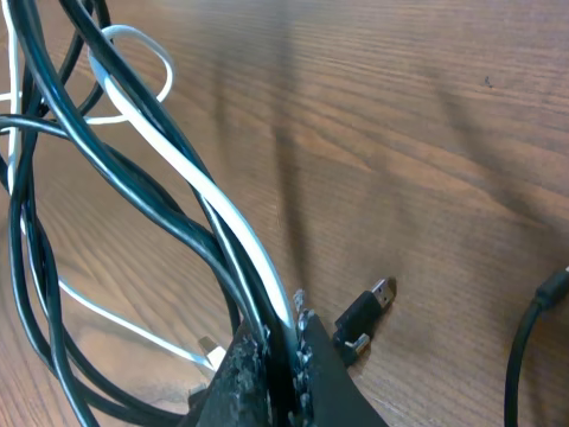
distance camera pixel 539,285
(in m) About 0.199 metres
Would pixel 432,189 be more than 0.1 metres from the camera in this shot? Yes
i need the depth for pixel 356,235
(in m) About 0.251 metres
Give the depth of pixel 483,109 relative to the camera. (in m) About 0.259 metres
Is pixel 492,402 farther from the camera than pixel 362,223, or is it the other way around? Pixel 362,223
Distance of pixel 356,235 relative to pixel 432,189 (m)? About 0.056 metres
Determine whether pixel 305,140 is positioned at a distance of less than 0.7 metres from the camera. Yes
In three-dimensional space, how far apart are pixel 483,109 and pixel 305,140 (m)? About 0.126 metres
